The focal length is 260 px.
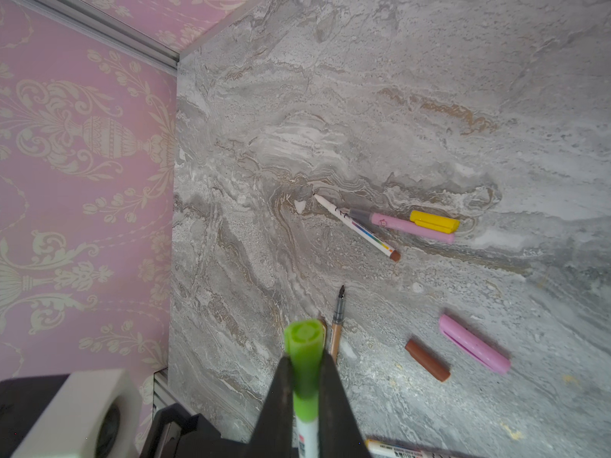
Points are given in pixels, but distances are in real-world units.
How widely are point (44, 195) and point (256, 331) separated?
0.463 m

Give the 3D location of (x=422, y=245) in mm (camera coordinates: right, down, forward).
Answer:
(119, 16, 263)

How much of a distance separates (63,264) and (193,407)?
0.371 metres

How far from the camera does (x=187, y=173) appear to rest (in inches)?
21.64

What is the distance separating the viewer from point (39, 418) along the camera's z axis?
87 mm

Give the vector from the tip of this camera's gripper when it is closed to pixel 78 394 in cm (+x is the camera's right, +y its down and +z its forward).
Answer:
(-8.2, 0.9, 0.0)

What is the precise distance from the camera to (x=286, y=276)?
37.6cm

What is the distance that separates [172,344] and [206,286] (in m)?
0.195

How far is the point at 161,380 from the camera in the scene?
24.51 inches

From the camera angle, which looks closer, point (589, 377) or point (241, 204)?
point (589, 377)

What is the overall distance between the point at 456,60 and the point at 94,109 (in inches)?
25.62

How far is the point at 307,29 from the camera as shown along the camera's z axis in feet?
1.160

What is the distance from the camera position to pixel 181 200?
566 mm

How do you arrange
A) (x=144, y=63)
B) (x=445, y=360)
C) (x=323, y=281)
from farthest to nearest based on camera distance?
(x=144, y=63)
(x=323, y=281)
(x=445, y=360)

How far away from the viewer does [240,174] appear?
1.449ft

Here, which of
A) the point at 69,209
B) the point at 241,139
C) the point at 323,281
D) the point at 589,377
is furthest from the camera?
the point at 69,209

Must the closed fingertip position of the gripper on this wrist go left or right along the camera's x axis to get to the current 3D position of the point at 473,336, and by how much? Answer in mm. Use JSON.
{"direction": "right", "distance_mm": 150}

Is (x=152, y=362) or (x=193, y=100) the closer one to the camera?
(x=193, y=100)

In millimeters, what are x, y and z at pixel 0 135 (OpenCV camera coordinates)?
(-517, -148, 428)

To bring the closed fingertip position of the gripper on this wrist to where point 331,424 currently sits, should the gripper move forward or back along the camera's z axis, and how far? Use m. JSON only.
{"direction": "back", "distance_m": 0.031}

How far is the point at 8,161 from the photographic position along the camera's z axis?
43.6 centimetres

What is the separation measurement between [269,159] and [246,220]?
0.337 feet

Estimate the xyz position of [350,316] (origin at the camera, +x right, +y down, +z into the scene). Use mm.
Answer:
(54, 99, 313)

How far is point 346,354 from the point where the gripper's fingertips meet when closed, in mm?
245

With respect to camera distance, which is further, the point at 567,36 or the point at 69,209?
the point at 69,209

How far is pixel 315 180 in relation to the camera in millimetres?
345

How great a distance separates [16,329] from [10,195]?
0.733 ft
